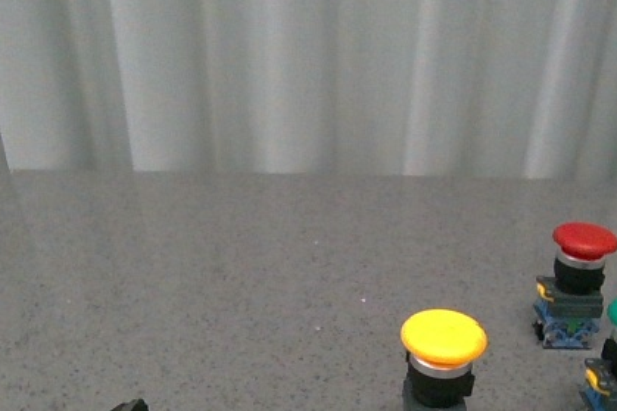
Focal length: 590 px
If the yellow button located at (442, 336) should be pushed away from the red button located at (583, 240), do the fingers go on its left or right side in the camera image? right
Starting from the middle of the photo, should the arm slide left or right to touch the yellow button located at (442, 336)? right
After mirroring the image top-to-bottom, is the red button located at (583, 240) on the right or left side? right
